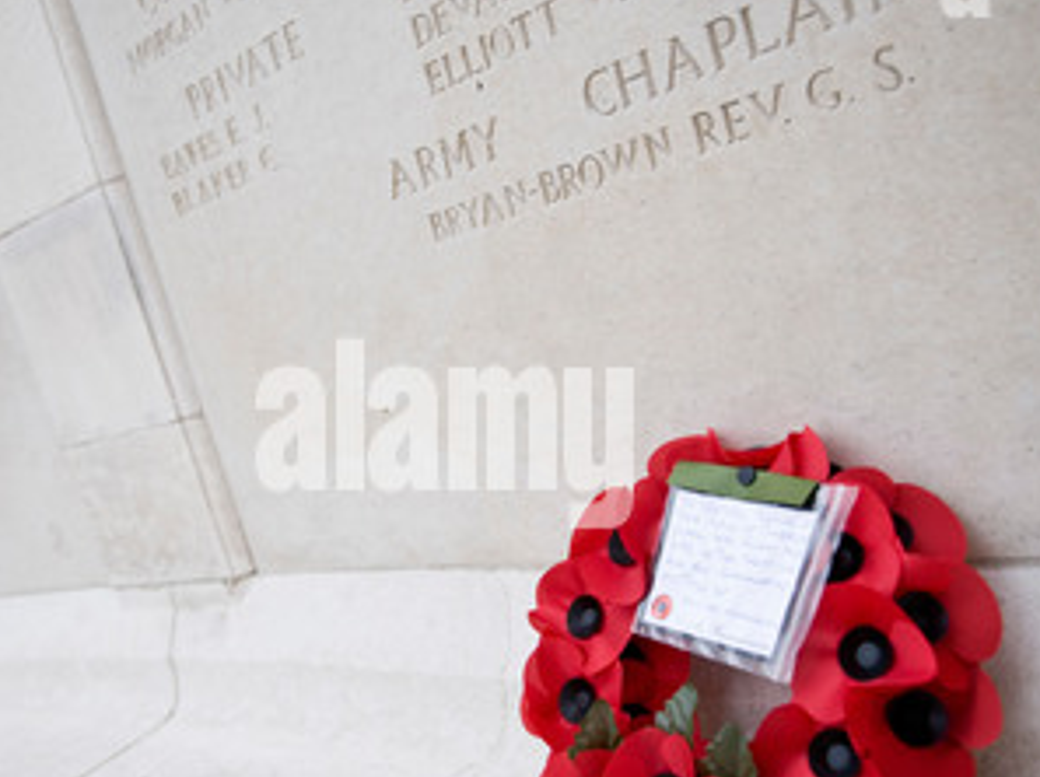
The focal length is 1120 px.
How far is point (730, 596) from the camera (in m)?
0.90
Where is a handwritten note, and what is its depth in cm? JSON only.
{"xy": [726, 572], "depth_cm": 91.3}
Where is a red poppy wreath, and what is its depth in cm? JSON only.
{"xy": [803, 754], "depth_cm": 85.1}
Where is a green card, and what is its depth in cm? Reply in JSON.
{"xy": [744, 484], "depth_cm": 92.8}
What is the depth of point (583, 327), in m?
1.11
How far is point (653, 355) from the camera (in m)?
1.06
